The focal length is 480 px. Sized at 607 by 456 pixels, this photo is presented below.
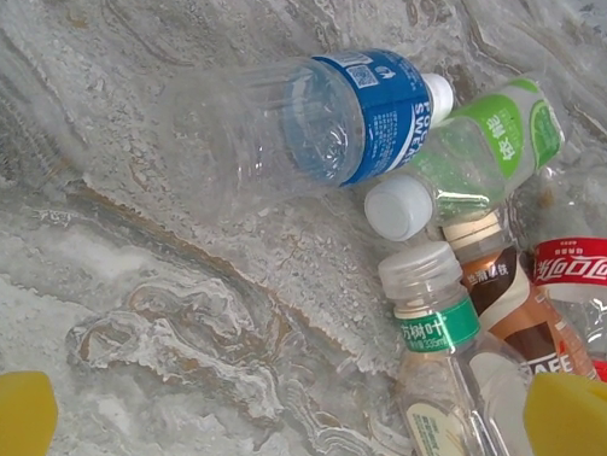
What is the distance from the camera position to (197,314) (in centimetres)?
21.5

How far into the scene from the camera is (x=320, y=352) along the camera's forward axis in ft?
0.810

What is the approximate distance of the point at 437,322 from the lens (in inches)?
9.32

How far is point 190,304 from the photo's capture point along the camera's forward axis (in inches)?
8.42

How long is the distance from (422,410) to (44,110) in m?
0.229

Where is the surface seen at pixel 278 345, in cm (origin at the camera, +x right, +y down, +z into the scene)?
(-1.3, 5.8, 23.5)

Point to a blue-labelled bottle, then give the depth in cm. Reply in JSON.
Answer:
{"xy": [361, 118], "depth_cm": 20.6}

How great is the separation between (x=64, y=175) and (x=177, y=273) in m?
0.064

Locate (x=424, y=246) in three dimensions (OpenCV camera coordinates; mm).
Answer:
(62, 10, 248)

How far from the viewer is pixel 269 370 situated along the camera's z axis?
0.230 metres

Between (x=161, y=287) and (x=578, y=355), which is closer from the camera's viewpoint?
(x=161, y=287)

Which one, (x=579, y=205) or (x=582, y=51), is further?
(x=582, y=51)

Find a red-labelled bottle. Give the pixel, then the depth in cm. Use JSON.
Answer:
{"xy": [584, 269], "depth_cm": 31.1}

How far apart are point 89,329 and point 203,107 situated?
0.384 ft

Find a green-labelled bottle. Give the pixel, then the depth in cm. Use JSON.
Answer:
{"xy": [488, 146], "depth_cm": 25.9}

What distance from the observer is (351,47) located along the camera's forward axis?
0.297m

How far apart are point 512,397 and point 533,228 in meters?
0.152

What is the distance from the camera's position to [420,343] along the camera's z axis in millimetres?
243

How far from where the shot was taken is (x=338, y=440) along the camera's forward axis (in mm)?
244

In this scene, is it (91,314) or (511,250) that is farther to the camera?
(511,250)
